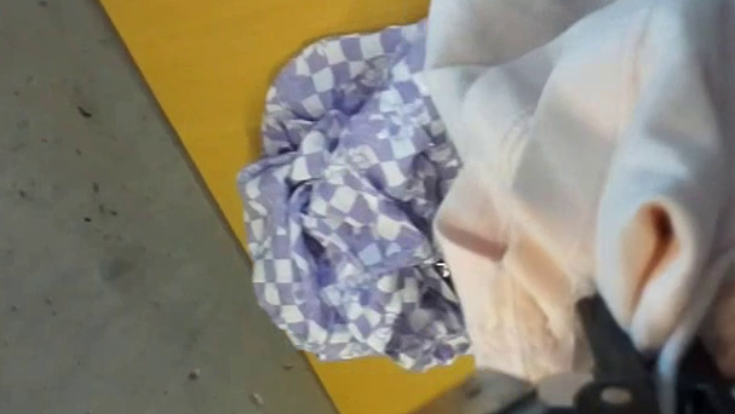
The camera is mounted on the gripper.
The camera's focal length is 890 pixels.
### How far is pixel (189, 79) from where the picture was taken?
Pixel (189, 79) sits about 0.663 metres away.

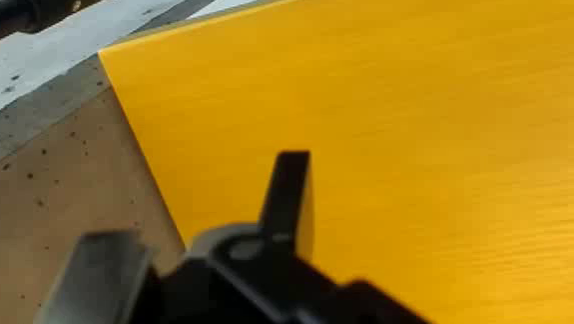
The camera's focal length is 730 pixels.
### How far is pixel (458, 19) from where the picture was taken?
Pixel (458, 19) sits about 0.452 metres away.

